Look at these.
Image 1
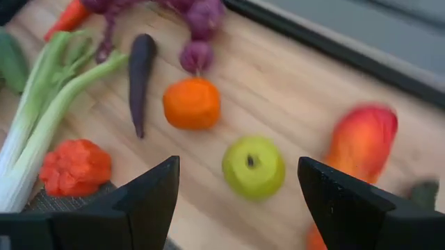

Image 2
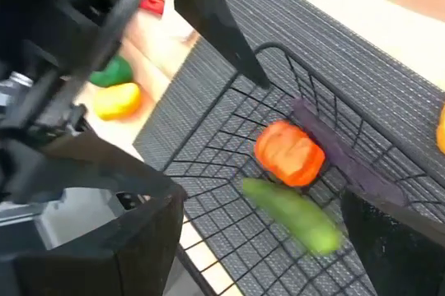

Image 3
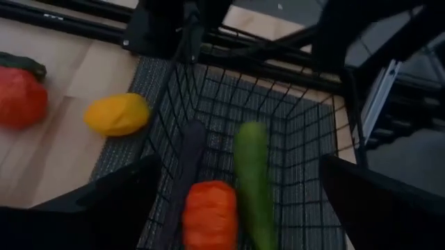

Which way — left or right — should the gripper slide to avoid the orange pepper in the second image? Left.
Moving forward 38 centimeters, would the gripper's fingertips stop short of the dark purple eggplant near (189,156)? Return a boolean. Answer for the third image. False
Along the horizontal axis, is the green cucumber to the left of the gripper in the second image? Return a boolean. False
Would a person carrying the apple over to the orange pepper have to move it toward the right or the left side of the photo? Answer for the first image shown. Left.
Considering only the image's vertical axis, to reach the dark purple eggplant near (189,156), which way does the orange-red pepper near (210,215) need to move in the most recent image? Up.
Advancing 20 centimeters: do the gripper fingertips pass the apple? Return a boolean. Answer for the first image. True
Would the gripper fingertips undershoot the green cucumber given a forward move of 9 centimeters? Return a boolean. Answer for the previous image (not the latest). True
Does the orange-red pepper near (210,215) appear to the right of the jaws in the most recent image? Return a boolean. False
